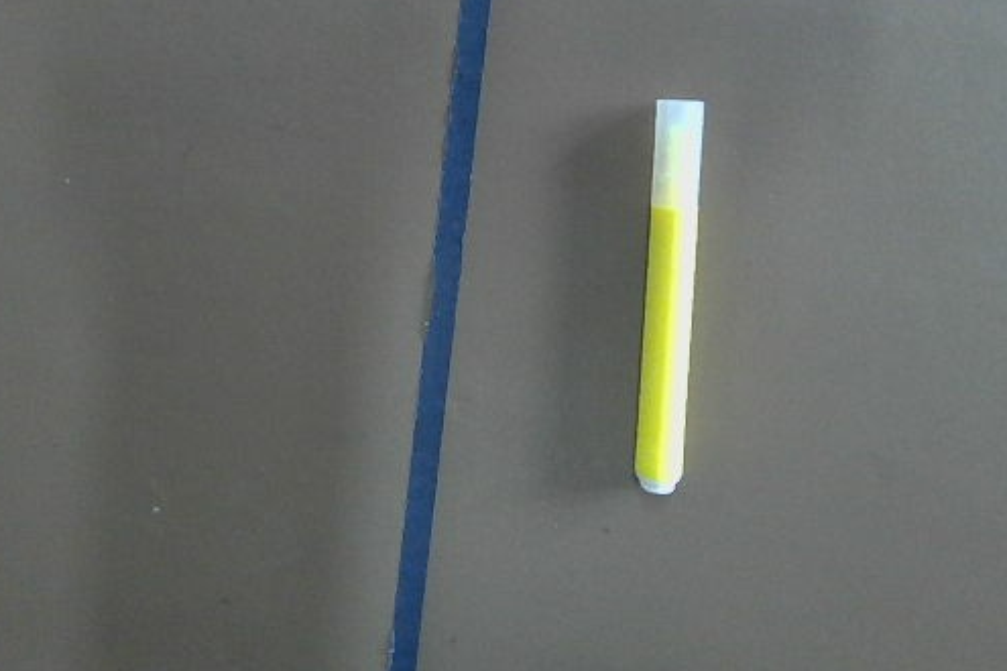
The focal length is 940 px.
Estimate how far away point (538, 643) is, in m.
0.333
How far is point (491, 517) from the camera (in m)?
0.329
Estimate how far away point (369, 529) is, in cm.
33.0
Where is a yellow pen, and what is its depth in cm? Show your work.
Pixel: (680, 120)
Endpoints: (657, 493), (681, 99)
Apparent size = √((681 − 657)² + (493 − 99)²) = 395 px
Actual size ≈ 13.3 cm
Depth = focal length × actual size / apparent size = 940 × 13.3 / 395 = 31.7 cm
